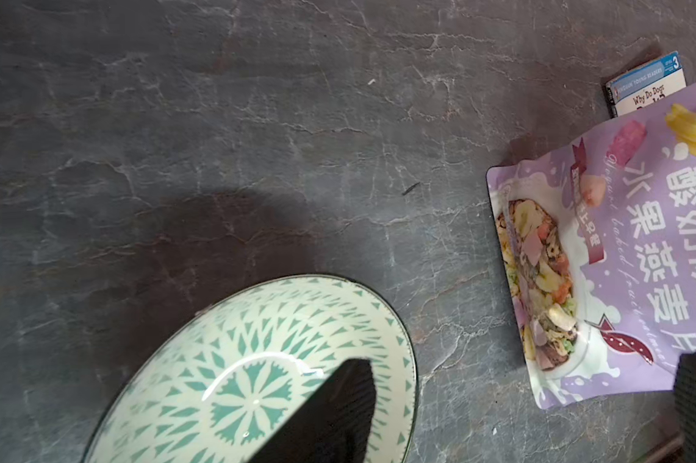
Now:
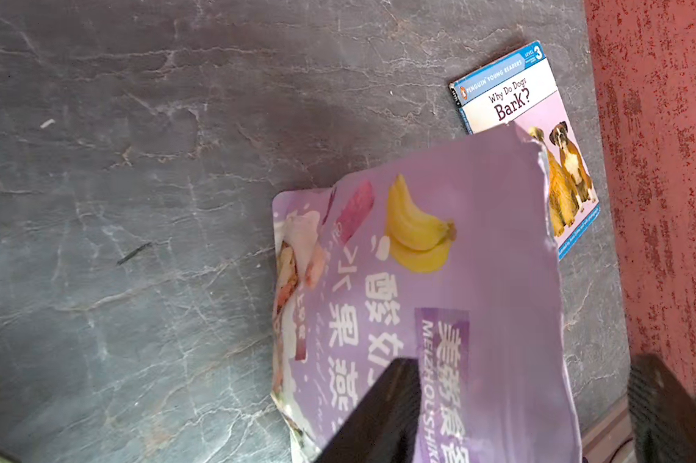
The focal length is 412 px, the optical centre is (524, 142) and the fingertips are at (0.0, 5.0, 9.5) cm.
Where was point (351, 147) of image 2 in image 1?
[537, 128]
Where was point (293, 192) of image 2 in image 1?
[502, 168]
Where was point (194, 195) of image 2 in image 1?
[444, 150]
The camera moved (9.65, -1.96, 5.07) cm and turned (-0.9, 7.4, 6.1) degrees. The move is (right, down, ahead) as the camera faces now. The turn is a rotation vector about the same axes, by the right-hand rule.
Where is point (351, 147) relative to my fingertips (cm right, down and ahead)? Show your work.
Match in image 1: (537, 128)
Lens distortion: small
Corrected for the turn = (537, 128) rotated by (0.9, -7.4, -6.1) degrees = (482, 123)
Disparity in x = 482 - 351 = 131 px
Pixels from centre = 482 - 524 = -42 px
Depth = (focal length × move right - pixels from centre × move ahead) / disparity = (412 × 9.65 - (-42) × 5.07) / 131 = (3975.8 - (-212.94)) / 131 = 4188.74 / 131 = 32.0 cm
Right of the camera = (x - centre x) × depth / focal length = (351 - 524) × 32.0 / 412 = -13.4 cm
Down from the camera = (y - centre y) × depth / focal length = (147 - 142) × 32.0 / 412 = 0.4 cm
From the fingertips = (right, down, depth) - fingertips = (-13.4, 0.4, 32.0) - (0.0, 5.0, 9.5) = (-13.4, -4.6, 22.5) cm
If I closed now, would that point be between the fingertips? no
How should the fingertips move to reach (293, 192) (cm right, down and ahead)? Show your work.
Match in image 1: (502, 168)
Lens distortion: small
Corrected for the turn = (502, 168) rotated by (0.9, -7.4, -6.1) degrees = (451, 167)
Disparity in x = 451 - 293 = 158 px
Pixels from centre = 451 - 524 = -73 px
Depth = (focal length × move right - pixels from centre × move ahead) / disparity = (412 × 9.65 - (-73) × 5.07) / 158 = (3975.8 - (-370.11)) / 158 = 4345.91 / 158 = 27.5 cm
Right of the camera ≈ -15.4 cm
Down from the camera ≈ 3.1 cm
From the fingertips = (right, down, depth) - fingertips = (-15.4, 3.1, 27.5) - (0.0, 5.0, 9.5) = (-15.4, -1.9, 18.0) cm
If I closed now, would that point be between the fingertips? no
